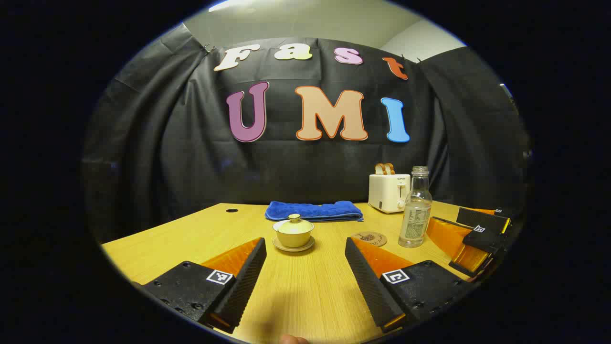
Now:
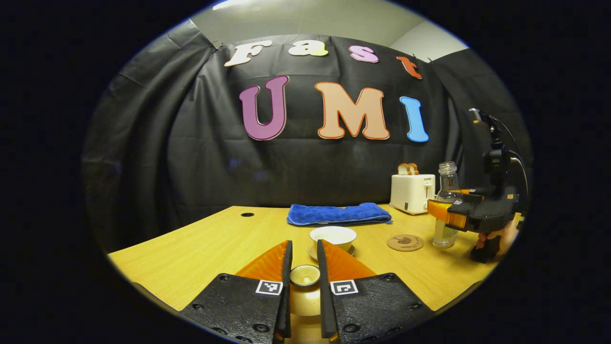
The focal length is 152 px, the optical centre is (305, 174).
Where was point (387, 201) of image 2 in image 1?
[366, 200]
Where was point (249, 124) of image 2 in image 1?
[235, 127]
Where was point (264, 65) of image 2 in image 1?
[250, 69]
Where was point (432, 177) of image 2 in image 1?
[407, 176]
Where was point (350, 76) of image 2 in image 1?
[331, 79]
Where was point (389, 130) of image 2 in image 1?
[367, 131]
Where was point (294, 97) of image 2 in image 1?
[276, 101]
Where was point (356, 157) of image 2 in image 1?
[335, 157]
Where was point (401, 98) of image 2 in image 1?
[382, 99]
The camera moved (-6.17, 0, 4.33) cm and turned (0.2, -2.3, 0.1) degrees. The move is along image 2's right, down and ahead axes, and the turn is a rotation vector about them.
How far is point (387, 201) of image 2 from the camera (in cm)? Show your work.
Match in image 1: (366, 200)
Lens distortion: too large to triangulate
Estimated depth ≈ 64.3 cm
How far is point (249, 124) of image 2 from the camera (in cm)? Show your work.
Match in image 1: (235, 127)
Lens distortion: too large to triangulate
Estimated depth ≈ 61.9 cm
